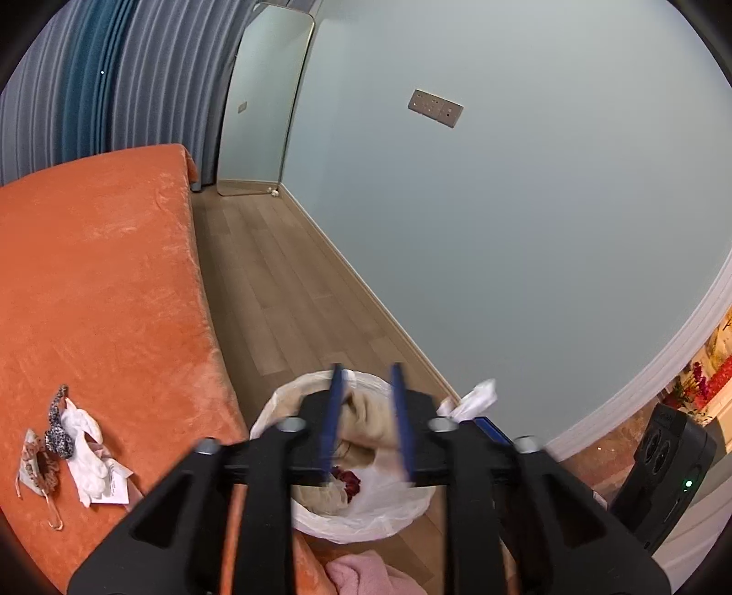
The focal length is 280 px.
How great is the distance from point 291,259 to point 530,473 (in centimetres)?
145.5

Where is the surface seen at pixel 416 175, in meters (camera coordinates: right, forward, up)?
(0.191, 1.002, 0.470)

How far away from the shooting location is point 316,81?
54.43 inches

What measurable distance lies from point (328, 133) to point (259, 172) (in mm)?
750

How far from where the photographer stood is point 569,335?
2.187ft

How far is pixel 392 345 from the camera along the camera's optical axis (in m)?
1.217

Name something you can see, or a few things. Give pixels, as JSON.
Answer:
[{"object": "orange bed", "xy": [100, 284]}, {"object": "patterned scrap", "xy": [57, 430]}, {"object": "pink cloth", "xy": [361, 574]}, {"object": "white plastic bag", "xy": [366, 512]}, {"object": "tall mirror", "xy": [265, 100]}]

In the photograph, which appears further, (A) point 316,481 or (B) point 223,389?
(B) point 223,389

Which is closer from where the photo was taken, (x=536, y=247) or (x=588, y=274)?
(x=588, y=274)

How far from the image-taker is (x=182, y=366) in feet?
1.152

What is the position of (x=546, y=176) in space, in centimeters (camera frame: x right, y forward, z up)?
(51.4, 63.2, 34.6)

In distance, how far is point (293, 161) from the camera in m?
1.734

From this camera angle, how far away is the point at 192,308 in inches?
17.53

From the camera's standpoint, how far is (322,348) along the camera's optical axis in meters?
1.082

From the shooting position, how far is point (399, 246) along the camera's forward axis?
1.148 metres

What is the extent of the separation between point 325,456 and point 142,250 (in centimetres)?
65.4

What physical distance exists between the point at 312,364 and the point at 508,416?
2.473ft

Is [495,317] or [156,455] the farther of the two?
[495,317]
